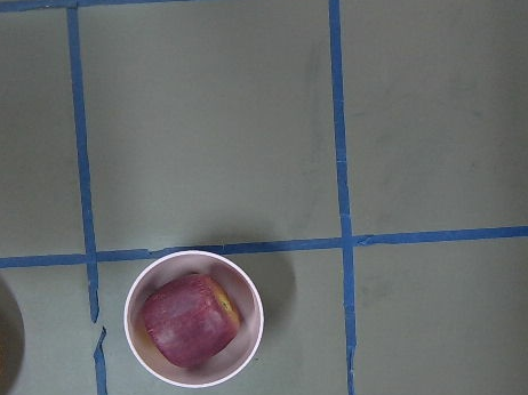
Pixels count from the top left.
Input: gripper aperture needed for the bowl at pixel (224, 365) in mm?
Output: 118 mm
Input: What is the depth value of the bowl at pixel (224, 365) in mm?
Output: 475 mm
